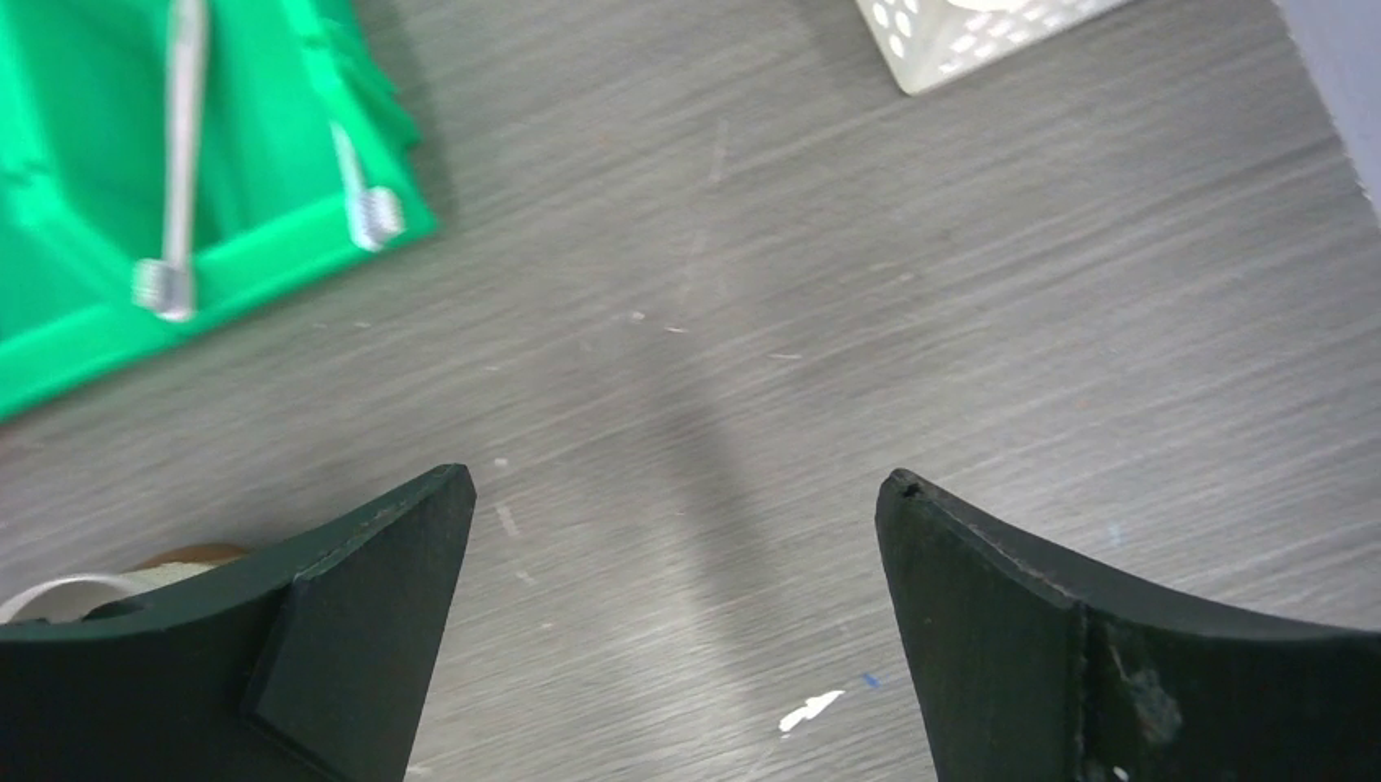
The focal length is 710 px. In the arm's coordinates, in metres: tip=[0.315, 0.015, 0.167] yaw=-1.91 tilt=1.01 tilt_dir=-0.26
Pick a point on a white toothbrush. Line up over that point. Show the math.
White toothbrush: at (165, 285)
Spot straight below the gripper: (717, 487)
Gap right in the image ≈ -0.205 m
Gap up in the image ≈ 0.077 m
Image right, in the arm's axes = (cos(yaw), sin(yaw)) = (cos(-1.91), sin(-1.91)) = (-0.333, -0.943)
Image up, in the arm's axes = (-sin(yaw), cos(yaw)) = (0.943, -0.333)
Move = gap right · image right + gap up · image up = -0.205 · (-0.333, -0.943) + 0.077 · (0.943, -0.333) = (0.141, 0.168) m
New position = tip + move = (0.315, 0.015) + (0.141, 0.168) = (0.456, 0.183) m
Length of the move = √(0.141² + 0.168²) = 0.219 m
Lined up before moving (within 0.02 m)? 0.219 ≥ 0.02, so no
